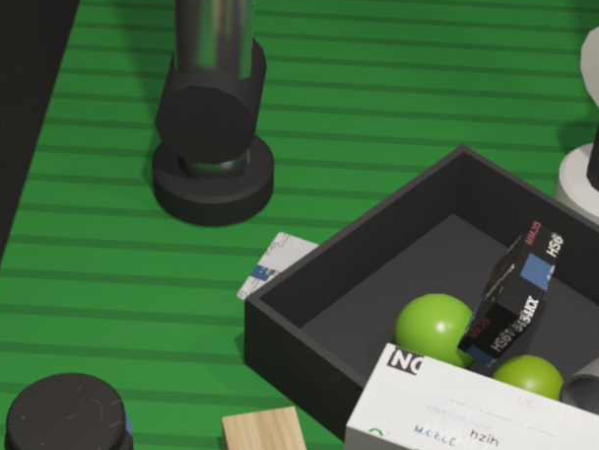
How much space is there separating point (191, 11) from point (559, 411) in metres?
0.447

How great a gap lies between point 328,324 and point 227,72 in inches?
8.59

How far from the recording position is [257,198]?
107.6cm

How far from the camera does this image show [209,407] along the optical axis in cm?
93.7

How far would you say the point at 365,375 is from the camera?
0.961 m

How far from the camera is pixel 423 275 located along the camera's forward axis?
1042 mm

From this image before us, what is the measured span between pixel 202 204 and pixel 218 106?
10.2 centimetres

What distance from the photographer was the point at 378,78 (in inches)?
49.02

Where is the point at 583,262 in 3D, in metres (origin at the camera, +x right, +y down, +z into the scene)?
(0.233, 0.031, 1.013)

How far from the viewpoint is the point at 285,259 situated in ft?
3.455

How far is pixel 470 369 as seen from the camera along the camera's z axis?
0.970 m

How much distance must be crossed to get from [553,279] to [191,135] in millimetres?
327

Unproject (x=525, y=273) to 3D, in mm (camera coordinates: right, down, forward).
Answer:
(161, 35, 882)

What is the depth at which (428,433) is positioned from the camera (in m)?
0.657

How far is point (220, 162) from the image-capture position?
40.74 inches

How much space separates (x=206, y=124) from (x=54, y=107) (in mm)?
245

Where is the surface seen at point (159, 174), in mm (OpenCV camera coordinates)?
(-122, -44, 1075)

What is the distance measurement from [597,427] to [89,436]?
0.292 meters
